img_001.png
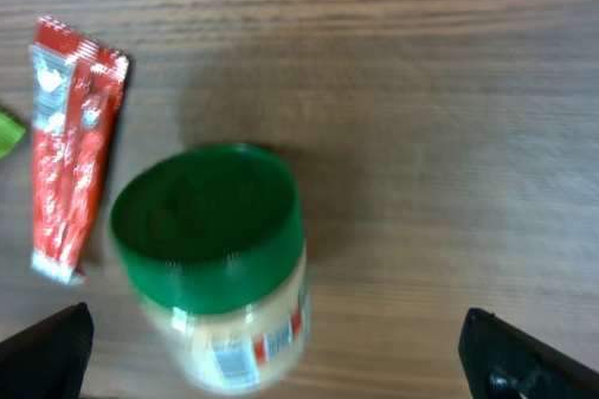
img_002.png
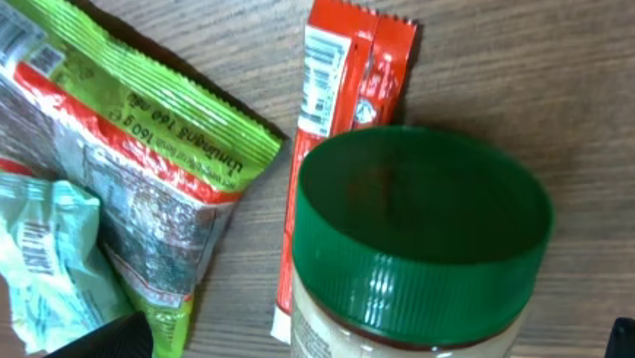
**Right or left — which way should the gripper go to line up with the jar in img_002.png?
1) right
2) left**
1) right

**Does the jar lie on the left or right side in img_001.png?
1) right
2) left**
2) left

